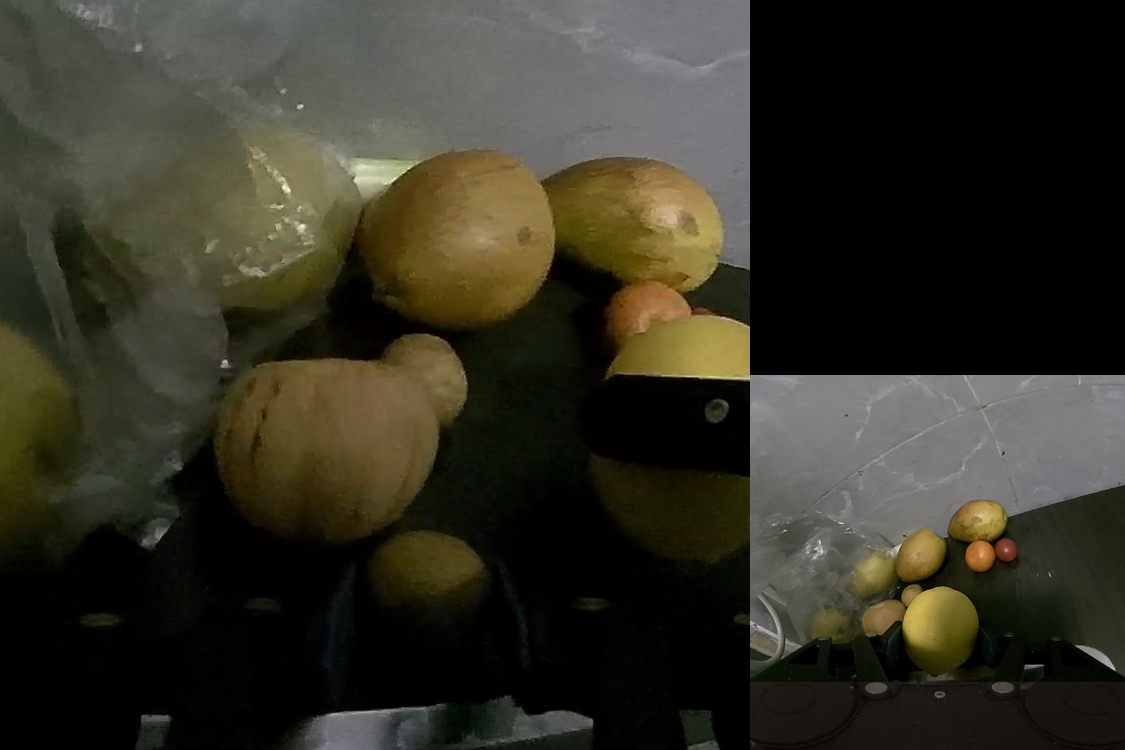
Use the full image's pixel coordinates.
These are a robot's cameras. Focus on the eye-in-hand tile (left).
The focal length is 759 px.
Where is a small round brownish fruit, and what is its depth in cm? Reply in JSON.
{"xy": [426, 572], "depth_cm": 14.1}
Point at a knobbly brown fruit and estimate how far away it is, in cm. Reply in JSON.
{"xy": [330, 452], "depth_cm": 14.2}
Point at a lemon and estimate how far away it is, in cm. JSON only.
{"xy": [692, 511], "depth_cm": 15.8}
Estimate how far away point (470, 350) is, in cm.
22.8
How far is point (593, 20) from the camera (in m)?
0.26
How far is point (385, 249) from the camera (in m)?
0.20
